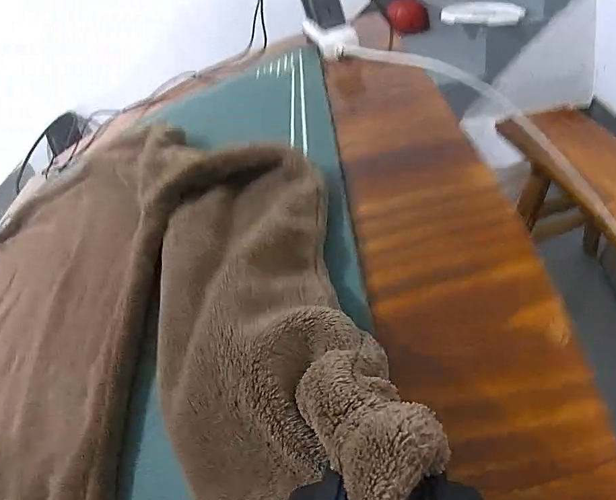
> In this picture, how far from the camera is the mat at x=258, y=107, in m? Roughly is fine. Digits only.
0.50
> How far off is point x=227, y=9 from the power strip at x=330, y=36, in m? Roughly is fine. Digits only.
1.64
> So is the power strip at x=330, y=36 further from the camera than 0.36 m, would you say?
Yep.
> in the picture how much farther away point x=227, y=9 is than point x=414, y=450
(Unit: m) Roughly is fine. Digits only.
1.77
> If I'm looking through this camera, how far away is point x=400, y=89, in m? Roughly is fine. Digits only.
0.42
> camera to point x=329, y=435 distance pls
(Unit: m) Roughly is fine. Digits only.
0.10
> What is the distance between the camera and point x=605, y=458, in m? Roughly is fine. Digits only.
0.12
